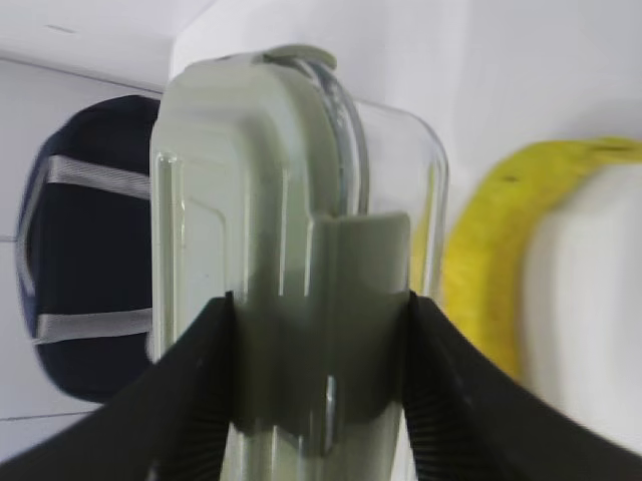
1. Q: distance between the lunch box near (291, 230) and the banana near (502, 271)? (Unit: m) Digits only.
0.190
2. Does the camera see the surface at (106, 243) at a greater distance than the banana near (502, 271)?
Yes
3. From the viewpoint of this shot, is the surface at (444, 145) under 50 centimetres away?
Yes
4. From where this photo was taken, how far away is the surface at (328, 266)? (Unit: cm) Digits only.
8.7
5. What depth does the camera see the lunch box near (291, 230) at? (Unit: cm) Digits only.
9.1
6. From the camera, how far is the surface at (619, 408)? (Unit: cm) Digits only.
22.5
